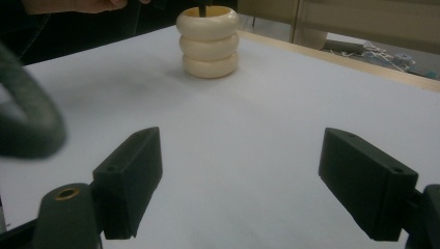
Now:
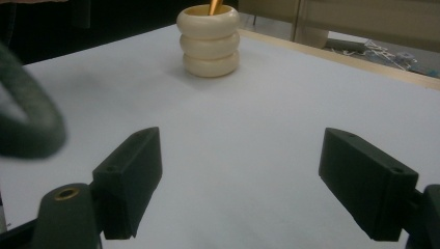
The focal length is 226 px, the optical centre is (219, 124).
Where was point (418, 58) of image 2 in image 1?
[416, 59]
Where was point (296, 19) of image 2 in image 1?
[295, 20]
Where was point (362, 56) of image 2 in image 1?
[361, 57]
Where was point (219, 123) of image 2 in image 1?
[219, 124]
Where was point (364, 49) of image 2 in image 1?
[363, 50]
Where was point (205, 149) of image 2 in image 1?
[205, 150]
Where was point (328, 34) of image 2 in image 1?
[327, 35]
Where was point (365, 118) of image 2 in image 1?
[364, 119]
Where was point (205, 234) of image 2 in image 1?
[205, 234]
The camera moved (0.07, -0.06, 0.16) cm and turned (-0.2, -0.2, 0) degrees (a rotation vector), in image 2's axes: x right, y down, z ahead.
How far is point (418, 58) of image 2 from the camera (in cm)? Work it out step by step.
Same point in image 1: (416, 59)
Lens distortion: small
Corrected for the turn = (416, 59) rotated by (0.2, 0.2, 0) degrees = (418, 58)
Shift in x = 418 − 418 = 0 px, too small to triangulate
Depth ≈ 188.1 cm
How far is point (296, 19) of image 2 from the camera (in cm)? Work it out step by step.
Same point in image 1: (295, 20)
Lens distortion: small
Corrected for the turn = (295, 20) rotated by (0.2, 0.2, 0) degrees = (296, 19)
Shift in x = 296 − 296 = 0 px, too small to triangulate
Depth ≈ 166.5 cm
